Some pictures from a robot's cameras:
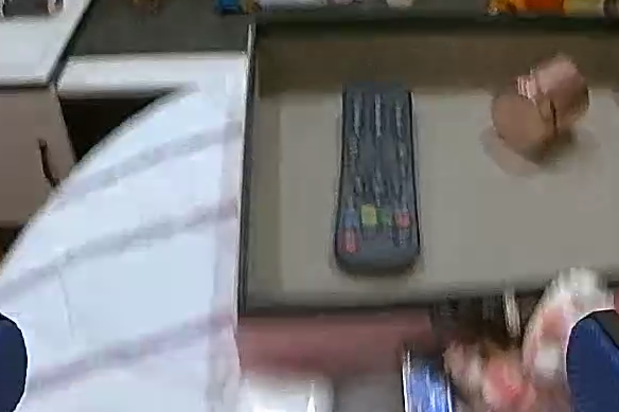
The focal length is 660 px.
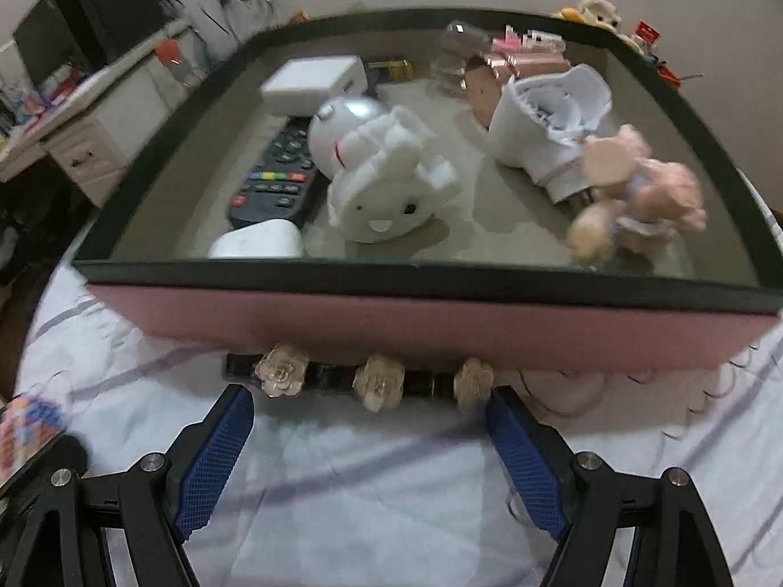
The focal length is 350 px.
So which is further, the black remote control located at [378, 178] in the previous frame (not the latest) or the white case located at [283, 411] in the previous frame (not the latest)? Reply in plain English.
The black remote control.

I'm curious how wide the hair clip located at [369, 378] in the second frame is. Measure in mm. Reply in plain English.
That'd be about 15mm.

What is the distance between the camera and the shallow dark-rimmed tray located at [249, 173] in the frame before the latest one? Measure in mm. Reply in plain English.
Looks like 332mm.

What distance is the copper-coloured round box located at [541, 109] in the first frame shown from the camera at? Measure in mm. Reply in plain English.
I'd estimate 374mm.

